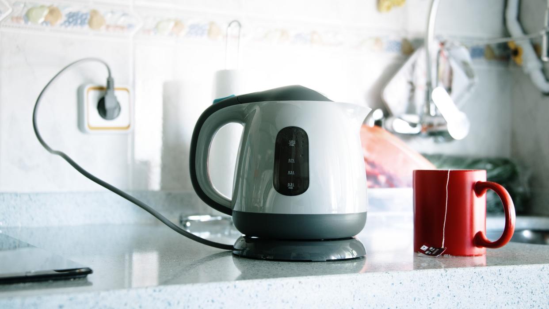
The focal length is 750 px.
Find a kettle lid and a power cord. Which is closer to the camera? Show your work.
Kettle lid: pixel (283, 94), depth ≈ 86.4 cm
Power cord: pixel (103, 183), depth ≈ 95.0 cm
Comparison: 86.4 < 95.0
Closer: kettle lid
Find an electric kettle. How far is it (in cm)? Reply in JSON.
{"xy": [288, 165], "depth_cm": 84.1}
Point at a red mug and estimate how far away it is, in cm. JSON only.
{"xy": [456, 211], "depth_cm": 88.0}
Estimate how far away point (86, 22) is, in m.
1.21
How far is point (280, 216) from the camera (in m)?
0.83
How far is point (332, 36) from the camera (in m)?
1.38
